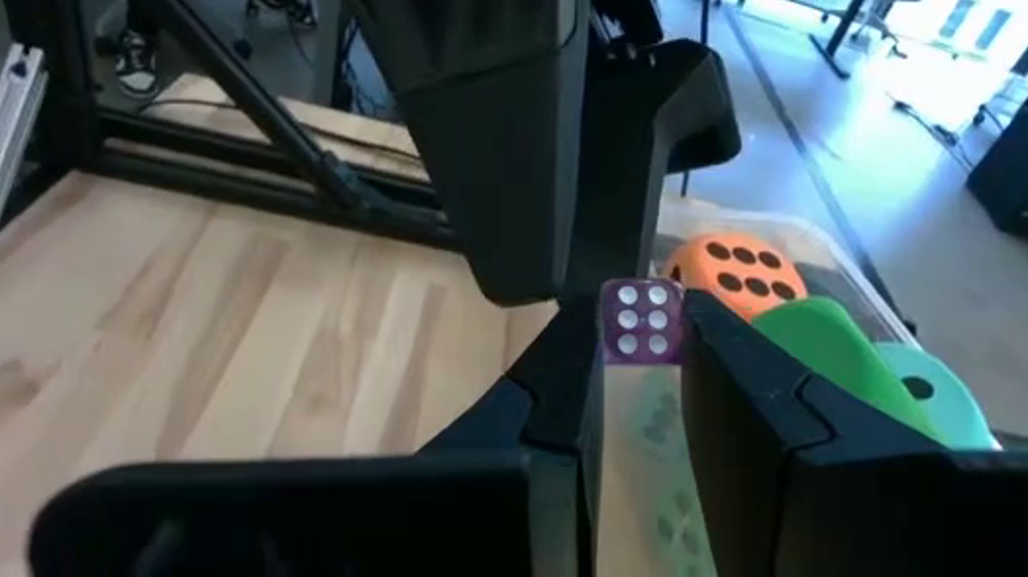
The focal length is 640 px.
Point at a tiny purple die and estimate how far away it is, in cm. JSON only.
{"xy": [640, 301], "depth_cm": 10.3}
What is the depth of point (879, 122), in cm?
380.5
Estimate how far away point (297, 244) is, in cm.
53.2
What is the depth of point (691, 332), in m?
0.092
